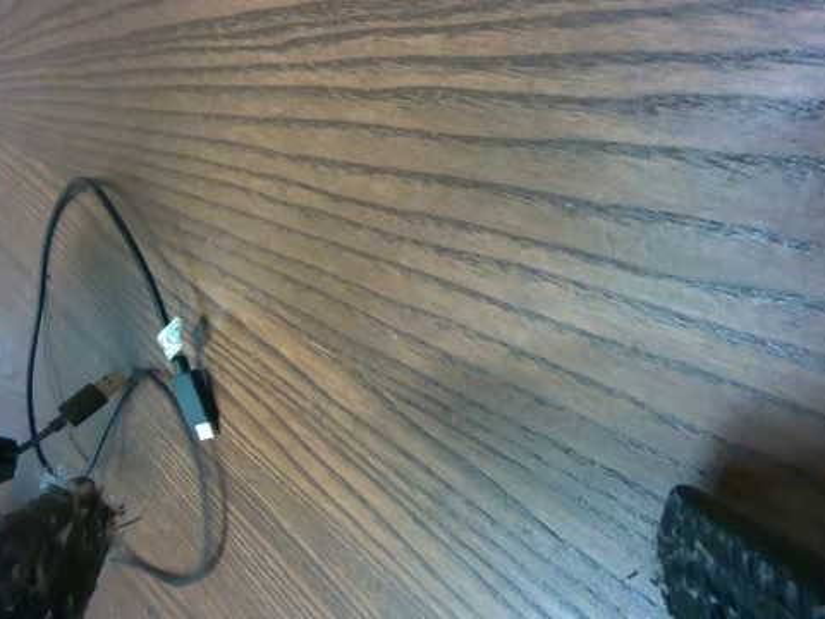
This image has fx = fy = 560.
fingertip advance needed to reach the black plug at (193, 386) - 0.108 m
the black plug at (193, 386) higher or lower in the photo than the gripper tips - Higher
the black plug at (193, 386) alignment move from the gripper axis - Left 0.076 m, then down 0.045 m
